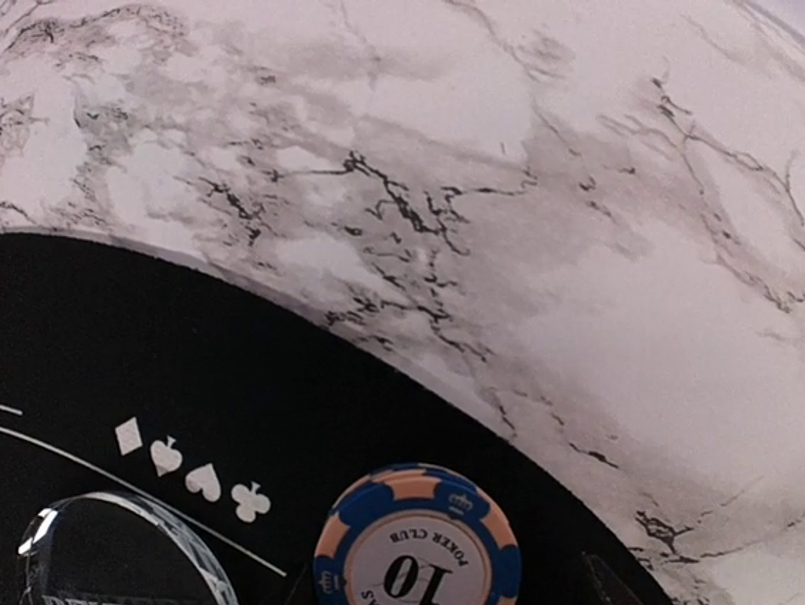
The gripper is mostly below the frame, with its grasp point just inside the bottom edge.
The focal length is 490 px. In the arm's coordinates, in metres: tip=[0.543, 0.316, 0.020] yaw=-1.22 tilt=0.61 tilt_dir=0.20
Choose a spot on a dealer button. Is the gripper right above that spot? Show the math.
Dealer button: at (121, 598)
Spot straight below the gripper: (448, 587)
Gap right in the image: about -0.074 m
Gap up in the image: about -0.008 m
Image right, in the arm's axes = (cos(yaw), sin(yaw)) = (cos(-1.22), sin(-1.22)) = (0.344, -0.939)
Image up, in the arm's axes = (-sin(yaw), cos(yaw)) = (0.939, 0.344)
Move = gap right * image right + gap up * image up = -0.074 * (0.344, -0.939) + (-0.008) * (0.939, 0.344) = (-0.033, 0.067) m
Goal = tip + move = (0.543, 0.316) + (-0.033, 0.067) = (0.510, 0.383) m
Distance to move = sqrt((-0.033)^2 + 0.067^2) = 0.075 m
Lined up (within 0.02 m)? 0.075 >= 0.02, so no
